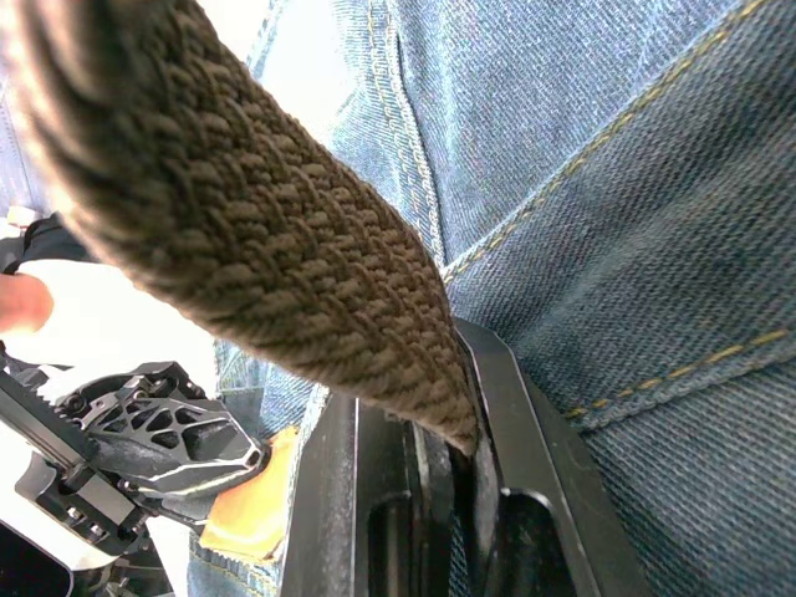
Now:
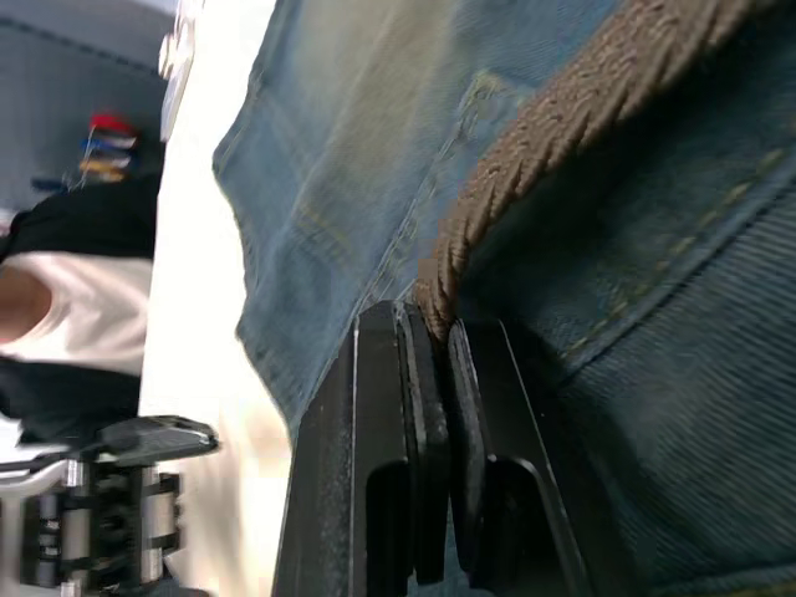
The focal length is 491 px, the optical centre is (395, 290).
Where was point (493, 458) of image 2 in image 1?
on the gripper
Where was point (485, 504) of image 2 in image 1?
on the gripper
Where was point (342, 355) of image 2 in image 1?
on the gripper
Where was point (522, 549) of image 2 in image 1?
on the gripper
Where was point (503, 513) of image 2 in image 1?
on the gripper
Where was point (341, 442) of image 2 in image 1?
on the gripper
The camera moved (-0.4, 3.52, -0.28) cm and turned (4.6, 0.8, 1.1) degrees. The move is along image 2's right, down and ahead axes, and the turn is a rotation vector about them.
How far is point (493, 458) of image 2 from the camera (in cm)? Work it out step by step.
In image 1: it moves with the camera, so can't triangulate
Depth by eye ≈ 5.6 cm
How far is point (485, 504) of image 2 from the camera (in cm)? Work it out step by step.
In image 1: it moves with the camera, so can't triangulate
Depth by eye ≈ 5.9 cm
